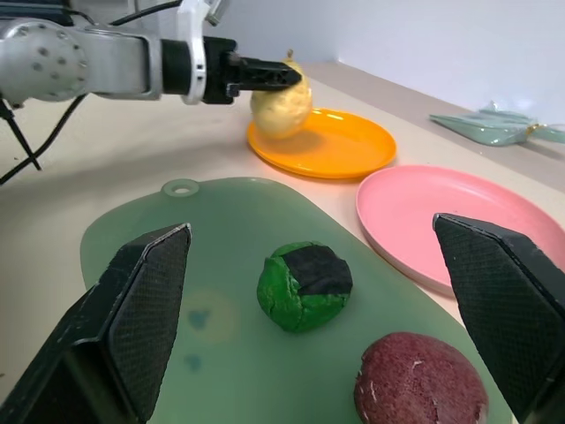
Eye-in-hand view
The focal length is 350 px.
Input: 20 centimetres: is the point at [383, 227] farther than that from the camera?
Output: yes
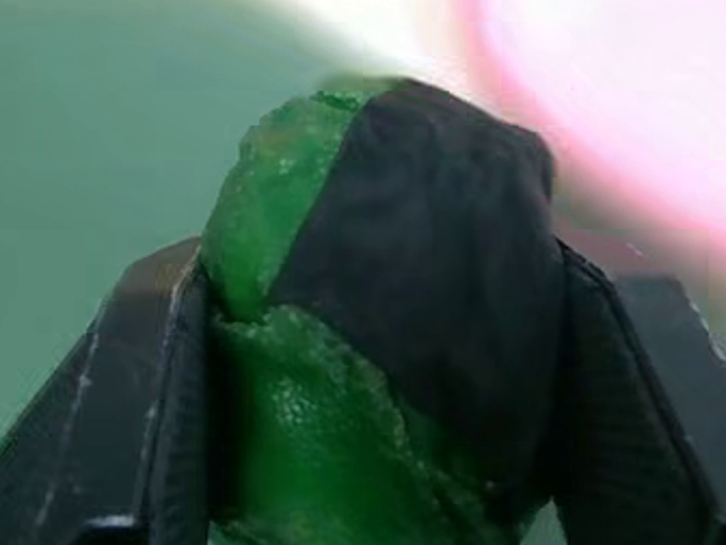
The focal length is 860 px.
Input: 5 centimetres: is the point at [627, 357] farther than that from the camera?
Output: yes
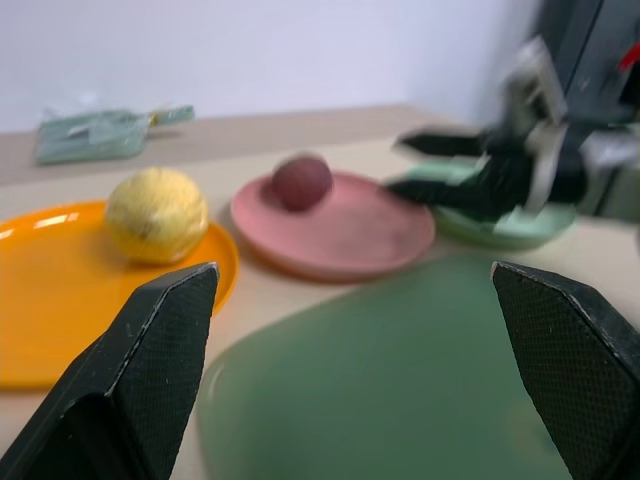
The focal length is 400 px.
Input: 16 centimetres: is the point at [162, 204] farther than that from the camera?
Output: yes
